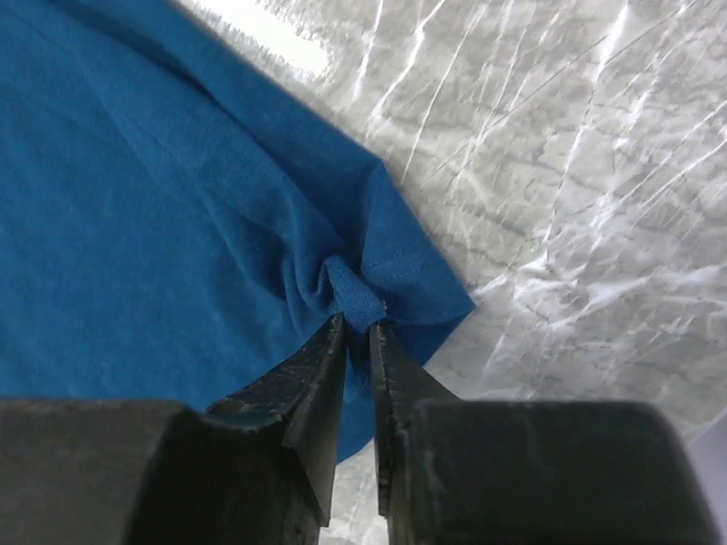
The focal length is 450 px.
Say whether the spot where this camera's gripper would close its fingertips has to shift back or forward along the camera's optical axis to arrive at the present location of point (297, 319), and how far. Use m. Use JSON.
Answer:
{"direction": "forward", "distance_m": 0.020}

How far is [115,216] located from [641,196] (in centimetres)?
19.0

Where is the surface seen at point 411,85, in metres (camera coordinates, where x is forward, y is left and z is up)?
(0.147, -0.013, 0.061)

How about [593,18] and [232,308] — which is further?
[232,308]

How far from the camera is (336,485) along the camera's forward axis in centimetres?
19.3

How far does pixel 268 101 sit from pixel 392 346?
0.096 m

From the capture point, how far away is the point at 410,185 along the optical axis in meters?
0.155

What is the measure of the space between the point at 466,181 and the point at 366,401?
90 mm

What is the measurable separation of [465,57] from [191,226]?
0.115 m

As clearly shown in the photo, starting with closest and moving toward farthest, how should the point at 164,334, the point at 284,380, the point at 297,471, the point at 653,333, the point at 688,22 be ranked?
the point at 297,471 → the point at 284,380 → the point at 688,22 → the point at 653,333 → the point at 164,334

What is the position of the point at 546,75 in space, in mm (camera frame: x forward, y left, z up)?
(140, -55, 61)

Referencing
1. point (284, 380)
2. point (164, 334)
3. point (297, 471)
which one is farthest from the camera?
point (164, 334)

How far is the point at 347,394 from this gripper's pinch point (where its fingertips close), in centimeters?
3.4

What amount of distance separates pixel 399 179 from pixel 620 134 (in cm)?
7.2

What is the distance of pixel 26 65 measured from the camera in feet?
0.532

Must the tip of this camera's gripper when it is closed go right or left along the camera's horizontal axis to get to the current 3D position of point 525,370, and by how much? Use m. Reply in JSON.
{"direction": "right", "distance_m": 0.063}

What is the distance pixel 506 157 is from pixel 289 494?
123 millimetres

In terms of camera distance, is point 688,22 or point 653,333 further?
point 653,333

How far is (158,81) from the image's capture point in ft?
0.507

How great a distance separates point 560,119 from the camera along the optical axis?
0.468 feet

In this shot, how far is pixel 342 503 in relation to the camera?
19.6 centimetres

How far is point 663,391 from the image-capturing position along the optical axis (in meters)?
0.160

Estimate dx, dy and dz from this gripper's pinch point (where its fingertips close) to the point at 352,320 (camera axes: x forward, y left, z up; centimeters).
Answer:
(-0.3, 0.1, 0.2)

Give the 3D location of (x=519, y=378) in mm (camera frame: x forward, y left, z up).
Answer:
(168, -56, -41)

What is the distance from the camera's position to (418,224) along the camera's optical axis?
15.5cm

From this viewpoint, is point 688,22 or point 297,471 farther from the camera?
point 688,22

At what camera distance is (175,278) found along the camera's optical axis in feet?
0.578
